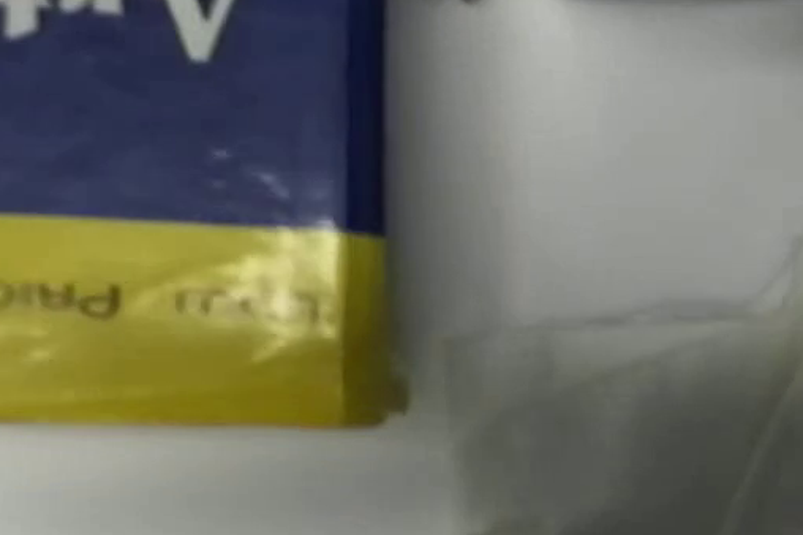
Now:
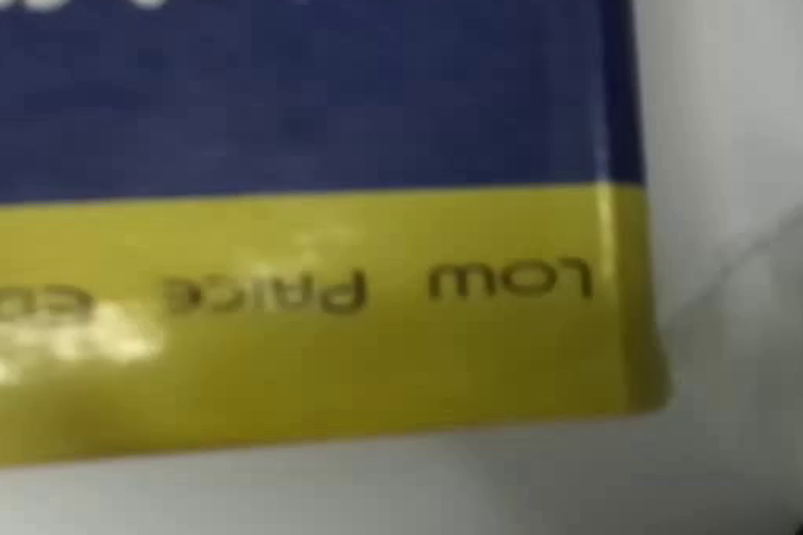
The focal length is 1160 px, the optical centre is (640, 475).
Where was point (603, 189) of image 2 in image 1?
[340, 237]
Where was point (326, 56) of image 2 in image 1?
[106, 107]
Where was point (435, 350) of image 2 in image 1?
[177, 357]
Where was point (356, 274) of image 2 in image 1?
[112, 288]
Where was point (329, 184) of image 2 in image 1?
[98, 212]
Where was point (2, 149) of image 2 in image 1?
out of view
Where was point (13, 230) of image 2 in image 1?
out of view
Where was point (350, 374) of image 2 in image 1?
[100, 370]
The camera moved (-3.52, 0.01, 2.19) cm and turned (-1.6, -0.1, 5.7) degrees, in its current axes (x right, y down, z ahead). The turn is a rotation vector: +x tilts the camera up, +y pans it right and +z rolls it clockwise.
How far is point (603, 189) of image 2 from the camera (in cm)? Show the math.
Same point in image 1: (340, 237)
Lens distortion: small
Corrected for the turn = (340, 237) rotated by (1.6, 0.1, -5.7) degrees = (317, 234)
Parallax in x = 317 - 603 = -286 px
Pixels from centre = 317 - 640 = -323 px
Depth = (focal length × move right - pixels from centre × move ahead) / parallax = (1160 × (-3.52) - (-323) × 2.19) / (-286) = (-4083.2 - (-707.37)) / (-286) = -3375.83 / (-286) = 11.8 cm
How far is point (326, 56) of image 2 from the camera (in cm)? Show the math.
Same point in image 1: (106, 107)
Lens distortion: small
Corrected for the turn = (106, 107) rotated by (1.6, 0.1, -5.7) degrees = (68, 127)
Parallax in x = 68 - 326 = -258 px
Pixels from centre = 68 - 640 = -572 px
Depth = (focal length × move right - pixels from centre × move ahead) / parallax = (1160 × (-3.52) - (-572) × 2.19) / (-258) = (-4083.2 - (-1252.68)) / (-258) = -2830.52 / (-258) = 11.0 cm
